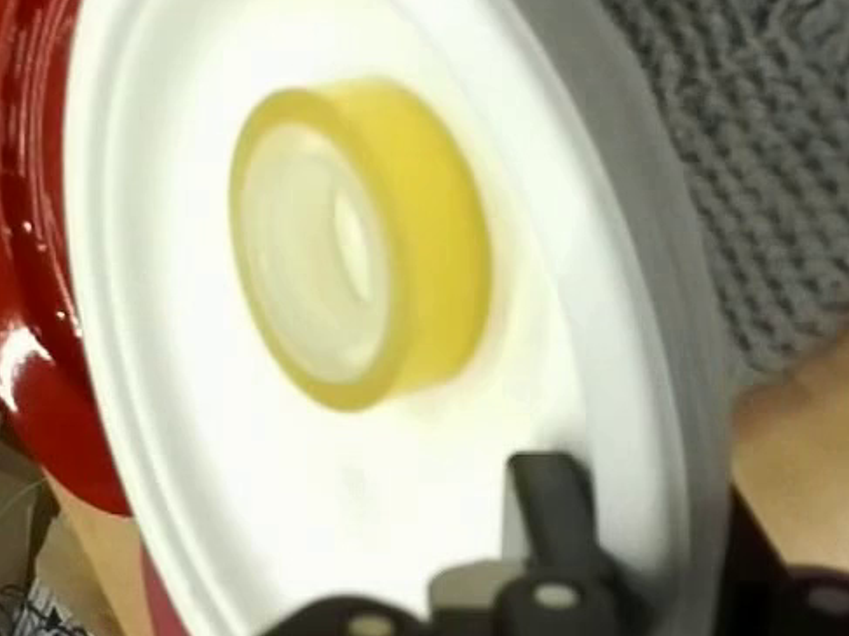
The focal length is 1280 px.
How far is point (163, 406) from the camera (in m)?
0.257
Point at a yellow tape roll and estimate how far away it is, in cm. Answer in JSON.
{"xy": [356, 209], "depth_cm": 18.6}
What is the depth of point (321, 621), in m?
0.119
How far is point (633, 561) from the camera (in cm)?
13.8
